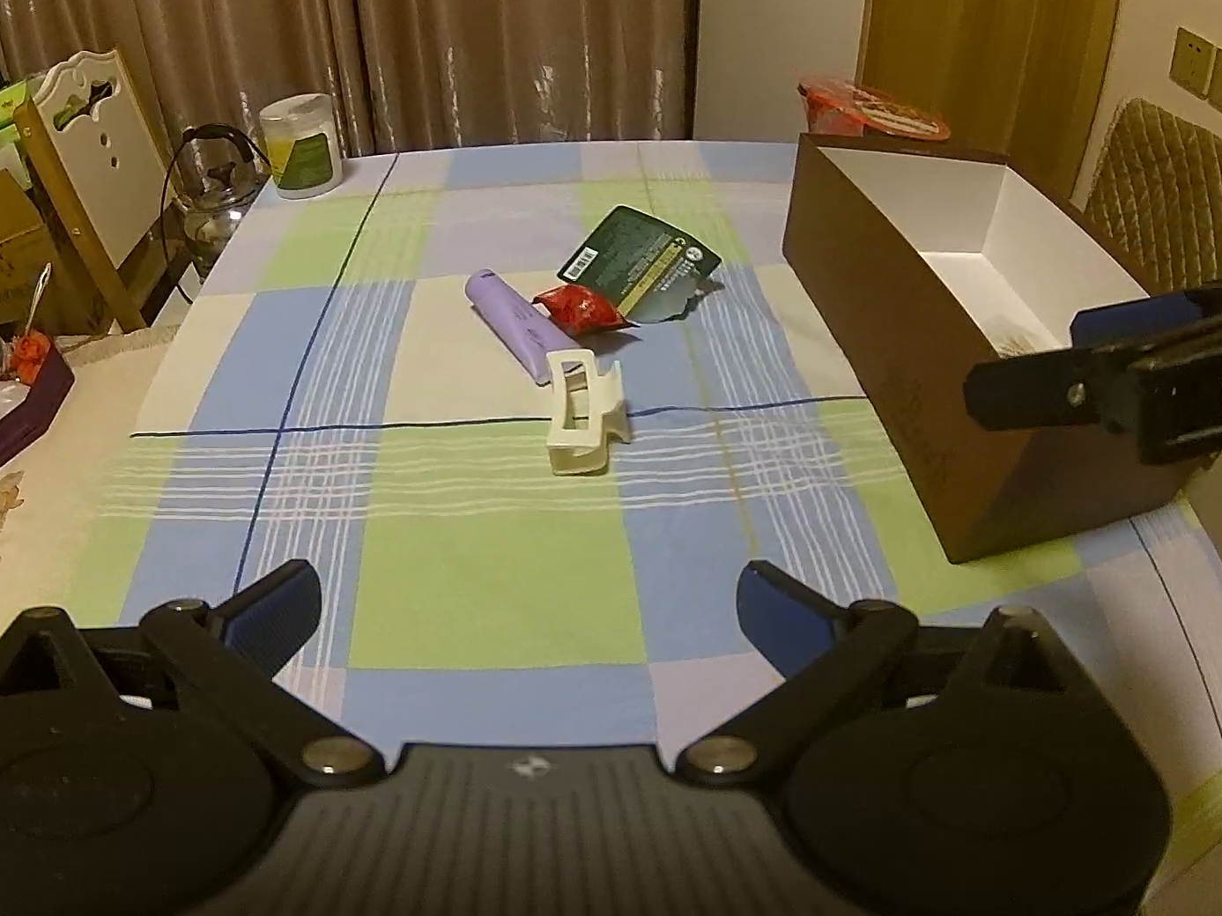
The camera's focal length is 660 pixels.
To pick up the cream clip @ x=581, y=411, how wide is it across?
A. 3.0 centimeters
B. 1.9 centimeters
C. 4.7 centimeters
C. 4.7 centimeters
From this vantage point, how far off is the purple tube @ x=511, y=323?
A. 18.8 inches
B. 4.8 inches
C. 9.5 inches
A. 18.8 inches
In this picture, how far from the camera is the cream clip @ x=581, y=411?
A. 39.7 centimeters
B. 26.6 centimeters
A. 39.7 centimeters
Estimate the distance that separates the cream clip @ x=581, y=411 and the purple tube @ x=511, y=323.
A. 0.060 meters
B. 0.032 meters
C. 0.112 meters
C. 0.112 meters
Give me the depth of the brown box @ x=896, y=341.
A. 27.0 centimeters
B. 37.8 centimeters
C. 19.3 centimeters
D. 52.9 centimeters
B. 37.8 centimeters
